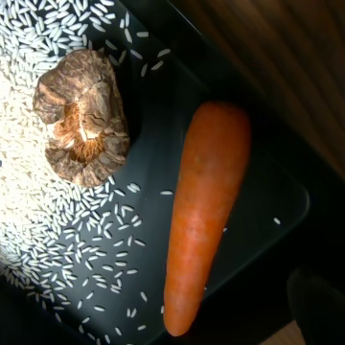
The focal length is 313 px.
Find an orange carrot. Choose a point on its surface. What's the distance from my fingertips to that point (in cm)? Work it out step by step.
Where the fingertips would meet: at (138, 283), depth ~ 9.5 cm
Orange carrot: at (202, 211), depth ~ 14.4 cm
Forward = object depth - fingertip depth = 14.4 - 9.5 = 4.9 cm
Right of the fingertips ~ 2.9 cm
Down from the fingertips ~ -1.6 cm
Distance = sqrt(forward**2 + right**2 + down**2) = sqrt(4.9**2 + 2.9**2 + (-1.6)**2) = 5.9 cm
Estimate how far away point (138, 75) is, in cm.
16.0
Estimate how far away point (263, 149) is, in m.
0.167
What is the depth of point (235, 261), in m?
0.185
